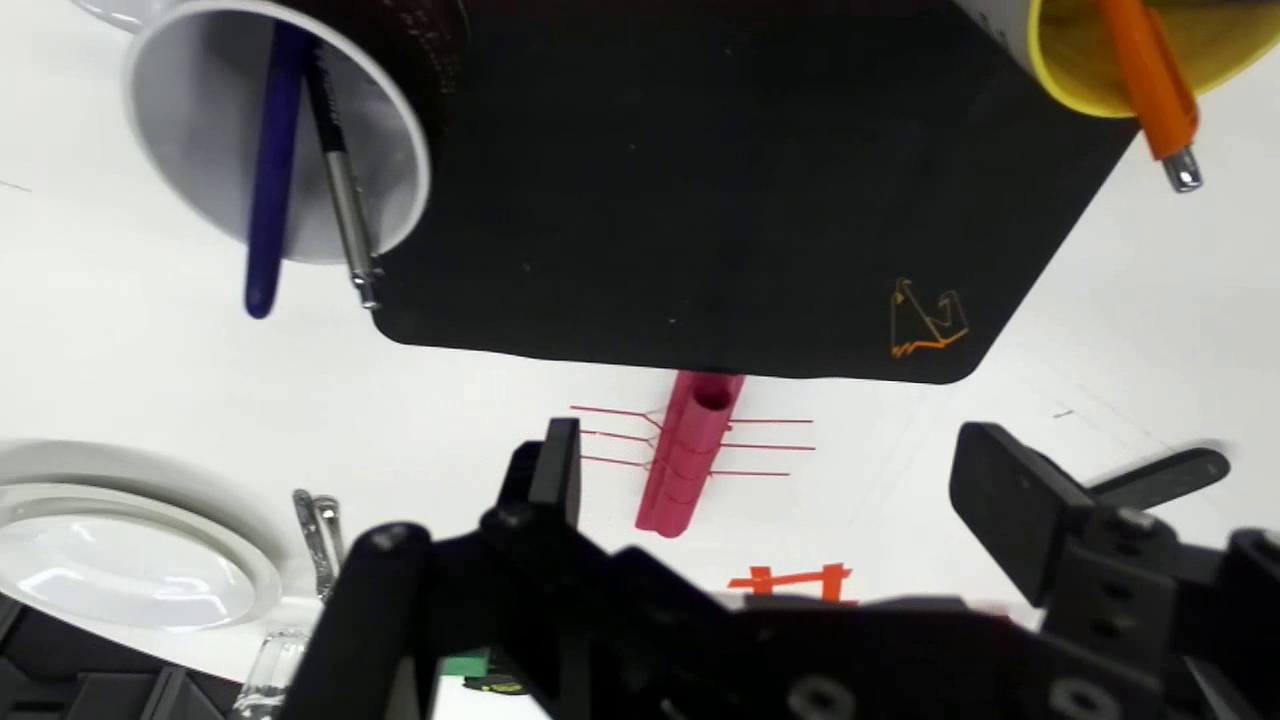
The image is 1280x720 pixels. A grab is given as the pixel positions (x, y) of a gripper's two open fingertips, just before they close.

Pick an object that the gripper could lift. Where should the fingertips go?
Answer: [[645, 461], [715, 468]]

